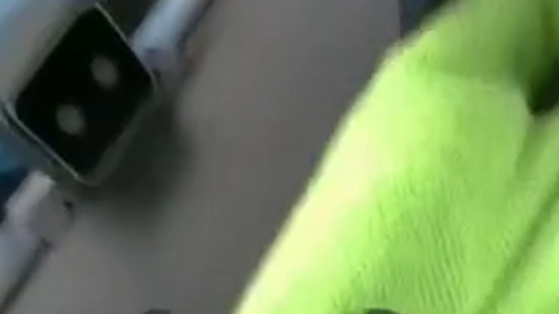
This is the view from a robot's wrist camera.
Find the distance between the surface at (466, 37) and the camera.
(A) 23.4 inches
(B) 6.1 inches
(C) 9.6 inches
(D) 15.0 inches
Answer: (B)
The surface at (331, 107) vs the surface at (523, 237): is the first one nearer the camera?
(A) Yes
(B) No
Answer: (B)
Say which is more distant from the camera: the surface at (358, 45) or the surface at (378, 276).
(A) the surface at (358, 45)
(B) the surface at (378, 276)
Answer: (A)
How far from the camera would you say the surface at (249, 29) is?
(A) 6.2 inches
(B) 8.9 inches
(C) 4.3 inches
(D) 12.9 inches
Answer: (B)
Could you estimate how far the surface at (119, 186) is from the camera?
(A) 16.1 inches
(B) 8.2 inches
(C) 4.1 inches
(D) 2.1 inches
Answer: (B)
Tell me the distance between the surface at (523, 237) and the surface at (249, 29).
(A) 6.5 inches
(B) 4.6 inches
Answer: (B)
